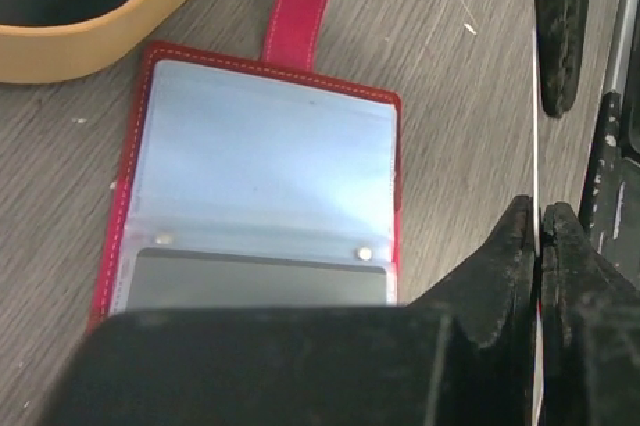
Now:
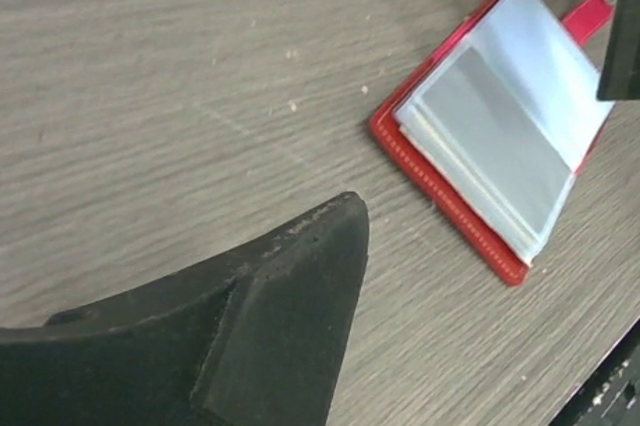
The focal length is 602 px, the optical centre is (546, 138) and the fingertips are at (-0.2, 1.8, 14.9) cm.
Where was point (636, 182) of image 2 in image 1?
[478, 171]
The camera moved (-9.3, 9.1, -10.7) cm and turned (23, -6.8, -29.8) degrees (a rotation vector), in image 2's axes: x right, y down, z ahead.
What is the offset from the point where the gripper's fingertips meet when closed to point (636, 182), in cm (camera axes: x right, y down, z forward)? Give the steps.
In image 1: (478, 171)
Lens distortion: small
Without the rotation = (478, 171) rotated by (-23, 6.8, 29.8) degrees = (470, 395)
Shift in y = 395 - 182 = 213 px
Pixels from centre = 395 - 138 = 257 px
Depth = (focal length * move down - pixels from centre * move ahead) / shift = (602 * 9.1 - 257 * (-10.7)) / 213 = (5478.2 - (-2749.9)) / 213 = 8228.1 / 213 = 38.6 cm
Right of the camera = (x - centre x) * depth / focal length = (636 - 546) * 38.6 / 602 = 5.8 cm
Down from the camera = (y - centre y) * depth / focal length = (182 - 138) * 38.6 / 602 = 2.8 cm
Offset = (right, down, depth) - fingertips = (5.8, 2.8, 38.6) - (-0.2, 1.8, 14.9) = (6.0, 1.0, 23.7) cm
Between the fingers? no
